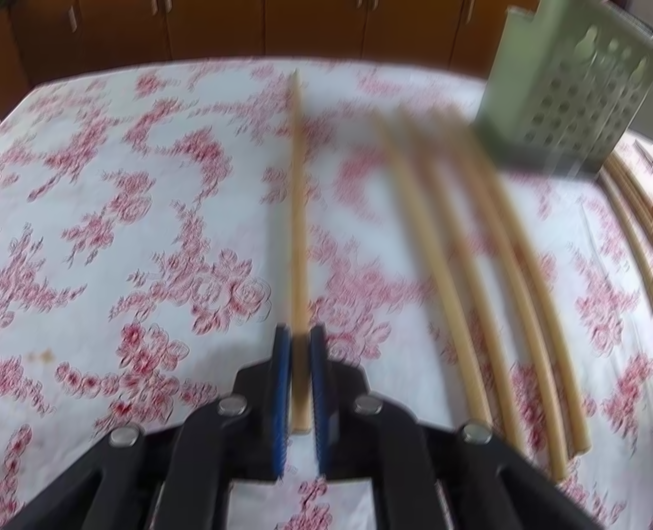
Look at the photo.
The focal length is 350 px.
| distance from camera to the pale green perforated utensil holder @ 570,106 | 17.4 cm |
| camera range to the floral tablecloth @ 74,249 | 14.4 cm |
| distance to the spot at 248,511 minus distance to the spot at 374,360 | -3.9 cm |
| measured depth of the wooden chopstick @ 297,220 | 16.5 cm |
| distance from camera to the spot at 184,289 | 14.1 cm |
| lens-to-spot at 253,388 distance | 8.7 cm |
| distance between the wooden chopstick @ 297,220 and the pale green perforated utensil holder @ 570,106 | 19.4 cm |
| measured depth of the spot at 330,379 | 9.2 cm |
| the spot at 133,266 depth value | 14.4 cm |
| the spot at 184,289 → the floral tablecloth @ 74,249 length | 6.9 cm |
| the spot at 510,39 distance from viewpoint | 16.9 cm |
